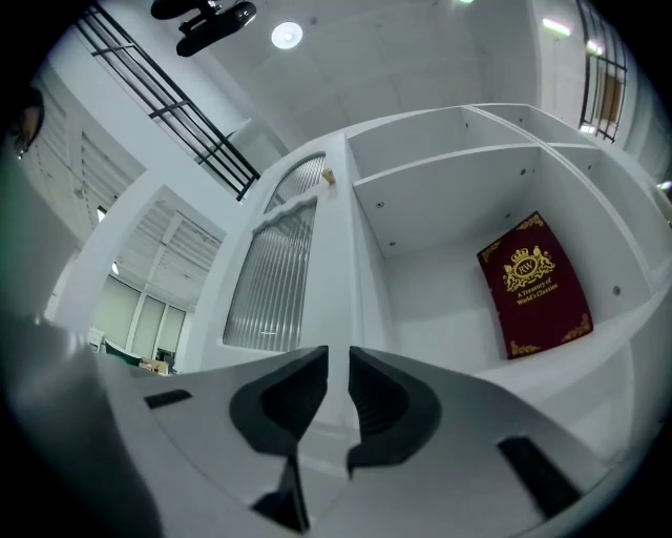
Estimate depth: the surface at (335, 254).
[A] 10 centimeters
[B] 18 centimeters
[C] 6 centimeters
B
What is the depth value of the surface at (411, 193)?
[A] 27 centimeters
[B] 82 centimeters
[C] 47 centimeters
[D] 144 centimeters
A
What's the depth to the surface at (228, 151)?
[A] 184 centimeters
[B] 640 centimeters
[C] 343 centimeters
A
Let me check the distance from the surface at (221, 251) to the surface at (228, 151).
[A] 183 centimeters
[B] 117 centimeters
A
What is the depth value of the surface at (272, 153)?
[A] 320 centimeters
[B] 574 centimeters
A
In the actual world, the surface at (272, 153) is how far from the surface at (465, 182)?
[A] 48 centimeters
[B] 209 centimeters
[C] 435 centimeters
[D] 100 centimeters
C
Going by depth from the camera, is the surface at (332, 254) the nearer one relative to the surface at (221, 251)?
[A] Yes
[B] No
A
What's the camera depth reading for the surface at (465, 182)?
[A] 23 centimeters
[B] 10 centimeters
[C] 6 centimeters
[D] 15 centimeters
A
